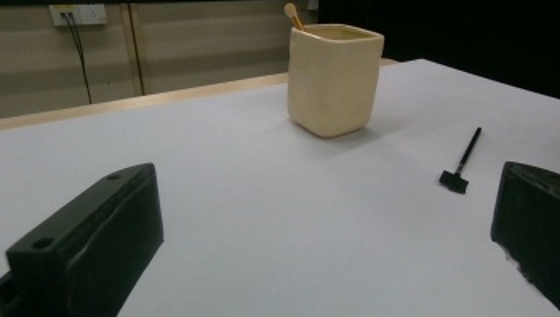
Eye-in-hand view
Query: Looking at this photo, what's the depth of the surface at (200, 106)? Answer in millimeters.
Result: 463 mm
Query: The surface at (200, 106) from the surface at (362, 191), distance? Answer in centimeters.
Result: 25.5 cm
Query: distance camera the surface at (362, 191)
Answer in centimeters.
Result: 31.0 cm
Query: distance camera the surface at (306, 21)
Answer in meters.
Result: 1.866 m
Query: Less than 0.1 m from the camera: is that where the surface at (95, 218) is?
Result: yes
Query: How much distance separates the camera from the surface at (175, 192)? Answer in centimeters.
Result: 30.0 cm
